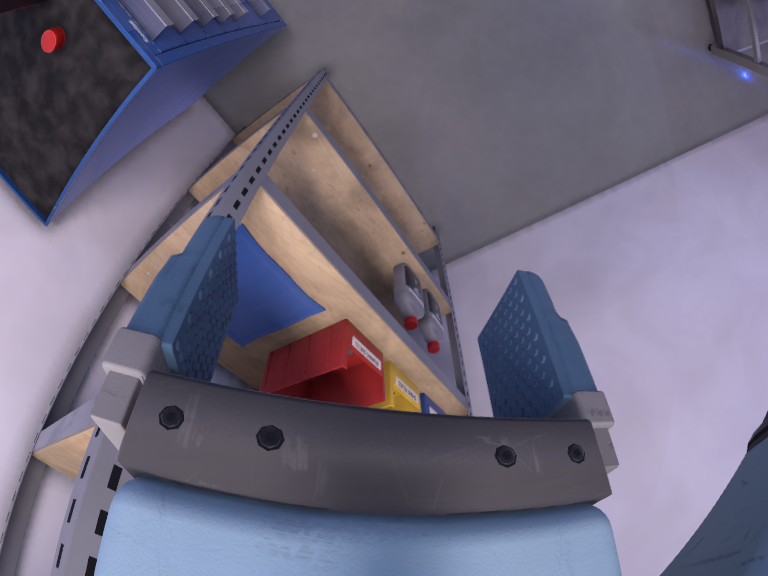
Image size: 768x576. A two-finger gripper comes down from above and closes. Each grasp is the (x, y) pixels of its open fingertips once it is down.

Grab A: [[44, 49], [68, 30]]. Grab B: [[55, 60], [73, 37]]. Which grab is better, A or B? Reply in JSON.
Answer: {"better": "A", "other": "slips"}

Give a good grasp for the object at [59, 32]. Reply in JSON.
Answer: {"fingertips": [[54, 21], [57, 55]]}

